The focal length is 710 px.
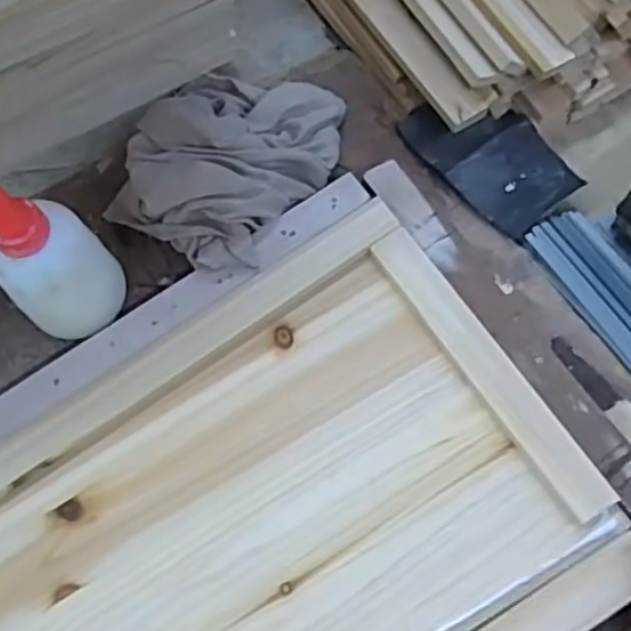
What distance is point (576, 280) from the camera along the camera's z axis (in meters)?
0.464

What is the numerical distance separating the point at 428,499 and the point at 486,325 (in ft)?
0.361

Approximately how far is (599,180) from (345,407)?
0.246 metres

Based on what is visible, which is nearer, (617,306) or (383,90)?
(617,306)

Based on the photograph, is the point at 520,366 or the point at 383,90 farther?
the point at 383,90

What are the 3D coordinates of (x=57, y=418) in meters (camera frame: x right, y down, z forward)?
(-0.154, 0.061, 0.420)

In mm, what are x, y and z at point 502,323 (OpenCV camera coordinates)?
(115, 5, 442)

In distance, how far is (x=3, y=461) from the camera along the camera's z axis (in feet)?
1.346

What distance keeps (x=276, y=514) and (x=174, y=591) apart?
0.069 metres

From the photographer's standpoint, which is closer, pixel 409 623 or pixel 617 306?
pixel 409 623

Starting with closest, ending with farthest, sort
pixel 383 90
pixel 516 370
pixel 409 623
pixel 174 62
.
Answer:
1. pixel 409 623
2. pixel 516 370
3. pixel 174 62
4. pixel 383 90

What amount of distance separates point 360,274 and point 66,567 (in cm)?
24.6

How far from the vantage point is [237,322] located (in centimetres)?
44.5

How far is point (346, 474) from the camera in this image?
41.9 centimetres

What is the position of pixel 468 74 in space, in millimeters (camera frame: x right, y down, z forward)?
(101, -159, 468)

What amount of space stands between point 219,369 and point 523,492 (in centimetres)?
19.1

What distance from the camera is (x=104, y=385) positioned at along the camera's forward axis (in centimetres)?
42.8

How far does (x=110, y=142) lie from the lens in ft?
1.731

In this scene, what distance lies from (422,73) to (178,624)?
1.223ft

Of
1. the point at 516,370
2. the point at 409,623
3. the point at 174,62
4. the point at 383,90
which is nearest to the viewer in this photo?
the point at 409,623

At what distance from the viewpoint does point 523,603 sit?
0.391 meters

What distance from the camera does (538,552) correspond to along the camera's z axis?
0.399m

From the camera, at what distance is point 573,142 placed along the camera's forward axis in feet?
1.692
